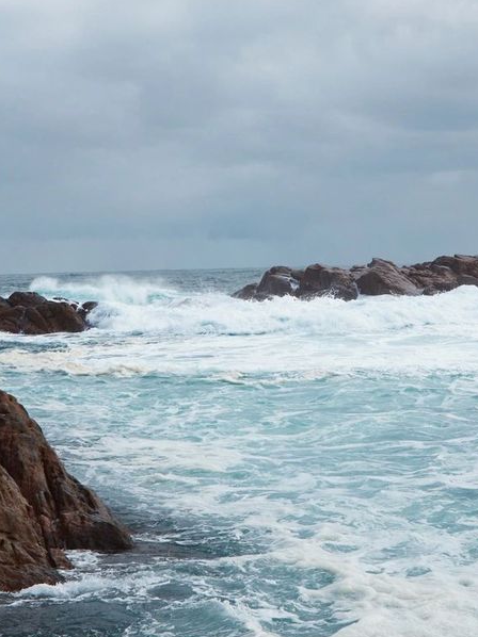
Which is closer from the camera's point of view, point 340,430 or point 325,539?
point 325,539

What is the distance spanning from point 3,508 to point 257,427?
6.03 metres

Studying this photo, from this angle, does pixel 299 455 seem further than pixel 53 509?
Yes

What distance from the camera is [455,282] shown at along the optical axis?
129 feet

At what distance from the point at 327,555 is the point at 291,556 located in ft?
0.86

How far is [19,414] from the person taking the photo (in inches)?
279

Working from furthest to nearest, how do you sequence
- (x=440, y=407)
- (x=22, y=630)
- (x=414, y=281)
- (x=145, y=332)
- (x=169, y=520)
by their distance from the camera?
1. (x=414, y=281)
2. (x=145, y=332)
3. (x=440, y=407)
4. (x=169, y=520)
5. (x=22, y=630)

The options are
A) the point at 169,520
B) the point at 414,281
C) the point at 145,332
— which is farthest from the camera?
the point at 414,281

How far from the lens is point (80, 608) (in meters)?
5.05

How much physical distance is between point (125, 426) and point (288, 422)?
7.45ft

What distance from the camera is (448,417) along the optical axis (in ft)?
38.1

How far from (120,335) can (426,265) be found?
20.9m

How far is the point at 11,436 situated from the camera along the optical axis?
266 inches

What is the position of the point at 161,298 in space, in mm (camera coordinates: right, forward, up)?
(-4004, 43789, 1008)

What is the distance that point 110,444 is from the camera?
10.3 meters

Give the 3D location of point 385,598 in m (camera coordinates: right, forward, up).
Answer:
(0.93, 5.23, -1.78)

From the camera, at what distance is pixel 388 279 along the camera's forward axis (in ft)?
120

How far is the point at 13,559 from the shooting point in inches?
216

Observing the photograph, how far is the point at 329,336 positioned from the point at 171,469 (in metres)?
16.0

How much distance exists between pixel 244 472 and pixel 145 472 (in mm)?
1050

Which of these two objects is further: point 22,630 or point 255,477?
point 255,477

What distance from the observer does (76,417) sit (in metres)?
12.4

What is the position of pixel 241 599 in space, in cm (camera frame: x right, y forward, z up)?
(2, 526, -179)
